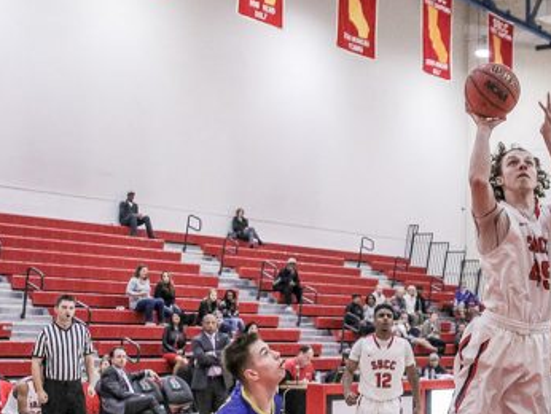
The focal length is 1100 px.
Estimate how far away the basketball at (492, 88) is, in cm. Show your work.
Edge pixels: (492, 62), (492, 121)
True span: about 24.9 cm
Span in pixels = 121 - 62 = 59 px
Depth = focal length * true span / span in pixels = 1100 * 24.9 / 59 = 464.2 cm
